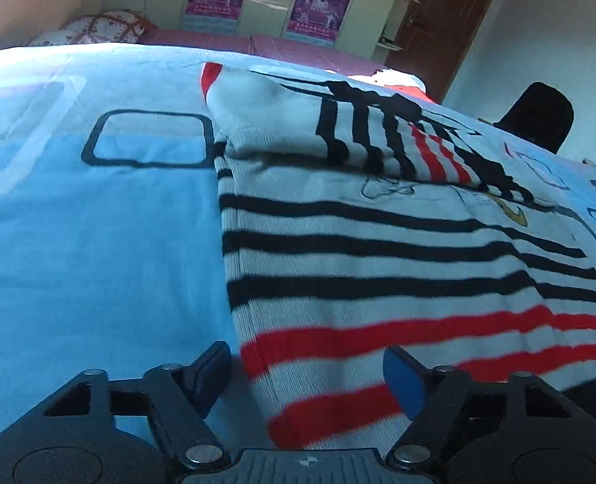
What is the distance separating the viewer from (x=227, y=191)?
0.700 feet

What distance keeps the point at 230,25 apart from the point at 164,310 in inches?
103.27

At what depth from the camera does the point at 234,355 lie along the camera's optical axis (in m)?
0.142

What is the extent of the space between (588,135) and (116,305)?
3.056 metres

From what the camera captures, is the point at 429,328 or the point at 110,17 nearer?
the point at 429,328

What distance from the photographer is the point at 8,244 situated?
0.141m

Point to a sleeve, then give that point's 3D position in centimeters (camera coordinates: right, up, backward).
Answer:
(385, 138), at (8.4, 10.2, -33.1)

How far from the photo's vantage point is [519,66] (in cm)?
248.6

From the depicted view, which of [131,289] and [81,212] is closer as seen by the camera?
[131,289]

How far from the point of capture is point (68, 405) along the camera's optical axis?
0.235 feet

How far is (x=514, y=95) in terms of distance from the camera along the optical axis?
2.606 m

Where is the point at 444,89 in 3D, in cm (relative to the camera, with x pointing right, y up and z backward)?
(153.6, 165.3, -332.3)

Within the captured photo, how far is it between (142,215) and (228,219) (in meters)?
0.049

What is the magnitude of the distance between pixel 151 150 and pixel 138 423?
7.62 inches

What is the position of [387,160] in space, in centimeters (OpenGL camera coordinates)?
(7.7, 7.2, -29.9)

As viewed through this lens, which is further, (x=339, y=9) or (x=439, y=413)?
(x=339, y=9)

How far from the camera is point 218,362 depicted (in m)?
0.112

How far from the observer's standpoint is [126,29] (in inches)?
51.07
